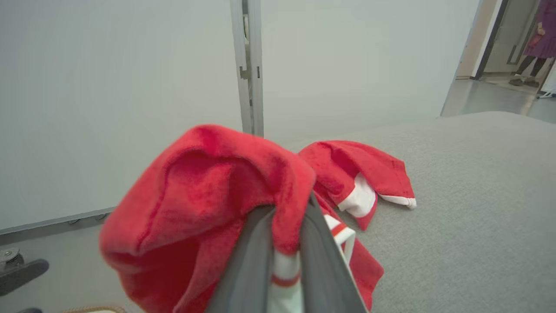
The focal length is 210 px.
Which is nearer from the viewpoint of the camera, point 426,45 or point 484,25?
point 426,45

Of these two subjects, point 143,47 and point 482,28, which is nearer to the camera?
point 143,47

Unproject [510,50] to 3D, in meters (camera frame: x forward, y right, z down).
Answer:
(3.273, 3.819, -1.732)

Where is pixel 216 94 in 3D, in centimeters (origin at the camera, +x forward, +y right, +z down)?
(67.6, -19.2, -19.5)

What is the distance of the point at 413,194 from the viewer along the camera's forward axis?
321mm

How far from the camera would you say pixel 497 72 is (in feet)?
11.217

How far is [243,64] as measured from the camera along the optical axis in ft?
2.187

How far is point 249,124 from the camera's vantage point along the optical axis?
767 mm

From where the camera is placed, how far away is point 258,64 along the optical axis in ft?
2.226

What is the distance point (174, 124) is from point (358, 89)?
691 mm

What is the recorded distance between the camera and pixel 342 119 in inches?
35.14

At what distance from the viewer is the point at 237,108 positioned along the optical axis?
0.720 m

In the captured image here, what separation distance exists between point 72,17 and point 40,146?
361 millimetres

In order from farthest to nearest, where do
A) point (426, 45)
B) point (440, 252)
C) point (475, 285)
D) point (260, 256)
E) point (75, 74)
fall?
point (426, 45) → point (75, 74) → point (440, 252) → point (475, 285) → point (260, 256)

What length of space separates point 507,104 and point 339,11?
9.604 ft

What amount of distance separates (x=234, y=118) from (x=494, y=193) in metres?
0.669

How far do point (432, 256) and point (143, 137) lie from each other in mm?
745

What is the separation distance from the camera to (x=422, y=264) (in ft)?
0.805

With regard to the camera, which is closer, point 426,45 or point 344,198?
point 344,198

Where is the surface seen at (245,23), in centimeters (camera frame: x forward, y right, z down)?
(62.1, -9.5, -38.9)

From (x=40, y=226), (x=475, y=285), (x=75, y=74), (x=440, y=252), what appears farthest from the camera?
(x=40, y=226)

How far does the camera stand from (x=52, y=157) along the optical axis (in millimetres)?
588

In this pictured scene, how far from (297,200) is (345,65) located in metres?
0.820
